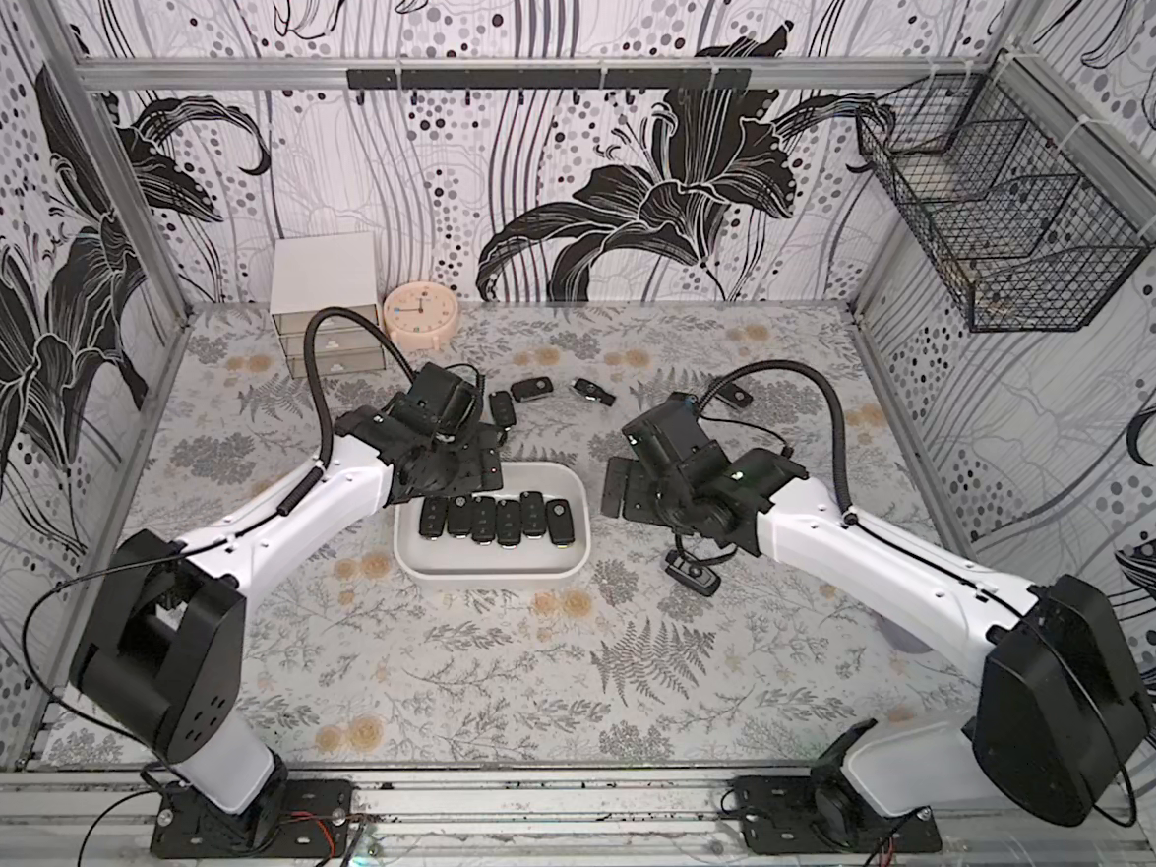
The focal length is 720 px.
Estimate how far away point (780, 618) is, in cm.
89.1
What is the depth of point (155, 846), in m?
0.739
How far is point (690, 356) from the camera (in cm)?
117.0
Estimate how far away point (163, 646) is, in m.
0.477
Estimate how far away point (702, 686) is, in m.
0.842
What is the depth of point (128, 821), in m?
0.766
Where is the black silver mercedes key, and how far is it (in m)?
(584, 385), 1.110 m
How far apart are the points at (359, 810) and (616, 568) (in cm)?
40.8
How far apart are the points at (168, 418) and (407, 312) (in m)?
0.404
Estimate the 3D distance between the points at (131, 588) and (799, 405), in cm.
96.0
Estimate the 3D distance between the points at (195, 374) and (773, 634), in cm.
91.8
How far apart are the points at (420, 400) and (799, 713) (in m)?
0.571
